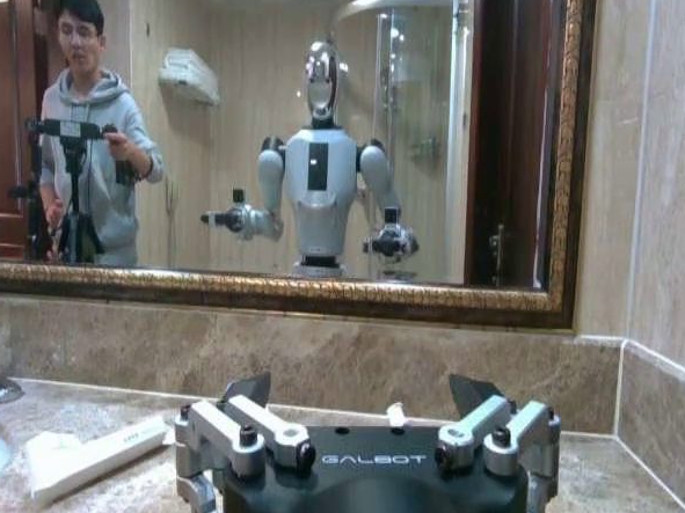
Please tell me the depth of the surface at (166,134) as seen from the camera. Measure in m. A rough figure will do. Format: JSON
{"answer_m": 2.61}

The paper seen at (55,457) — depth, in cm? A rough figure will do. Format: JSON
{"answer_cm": 45}

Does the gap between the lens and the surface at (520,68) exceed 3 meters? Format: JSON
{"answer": false}

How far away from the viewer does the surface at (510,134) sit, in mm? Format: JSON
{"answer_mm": 1572}

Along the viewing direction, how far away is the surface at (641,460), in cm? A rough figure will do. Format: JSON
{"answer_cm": 56}

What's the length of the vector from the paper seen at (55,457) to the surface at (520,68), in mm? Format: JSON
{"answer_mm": 1639}

